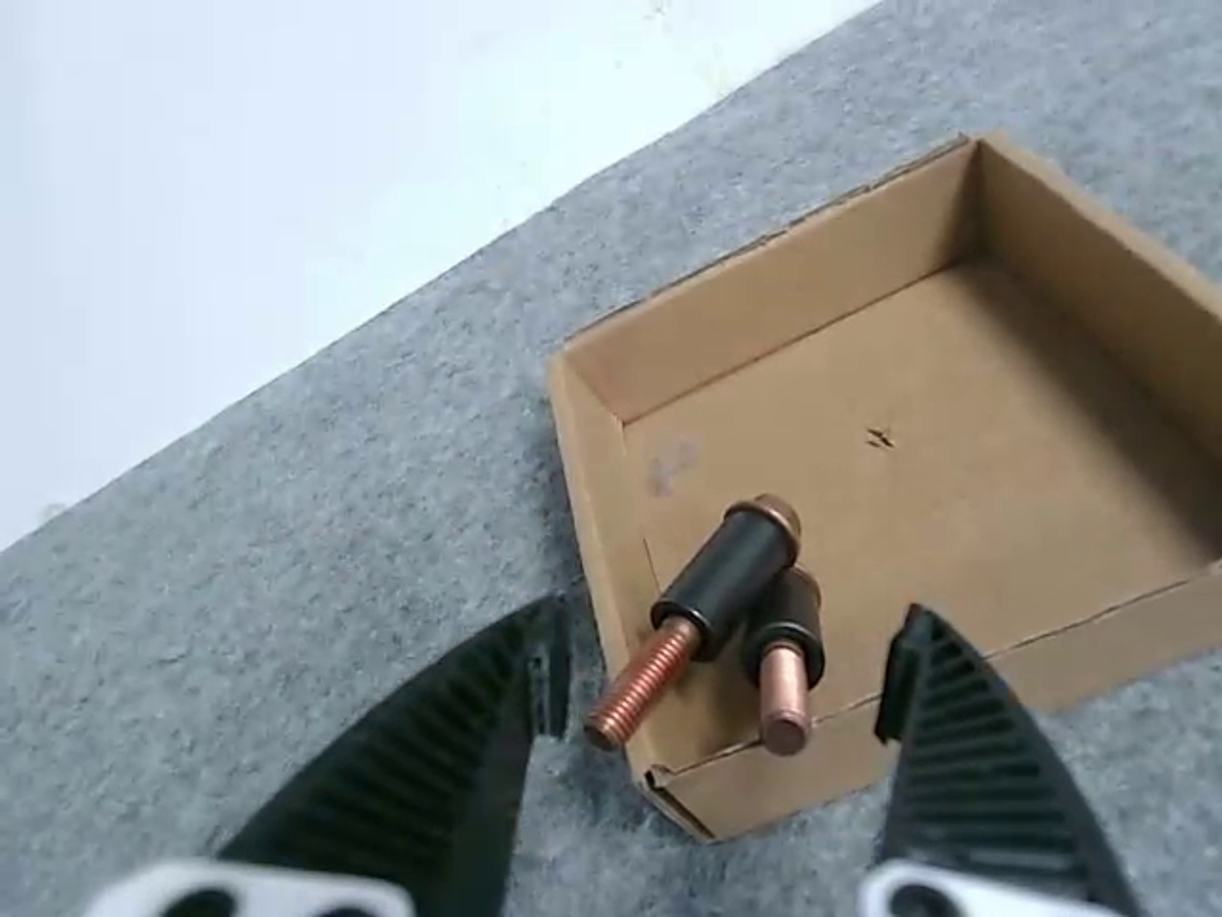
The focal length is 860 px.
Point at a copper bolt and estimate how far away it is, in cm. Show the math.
Position in the image: (663, 654)
Edge pixels: (594, 744), (690, 621)
Apparent size = sqrt((690 - 594)^2 + (744 - 621)^2) = 156 px
Physical size ≈ 3.3 cm
Depth = focal length * physical size / apparent size = 860 * 3.3 / 156 = 18.2 cm
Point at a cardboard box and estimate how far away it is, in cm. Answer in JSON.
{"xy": [961, 363], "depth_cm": 25.8}
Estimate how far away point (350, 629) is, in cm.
29.1
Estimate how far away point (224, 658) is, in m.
0.308
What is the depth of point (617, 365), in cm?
28.5
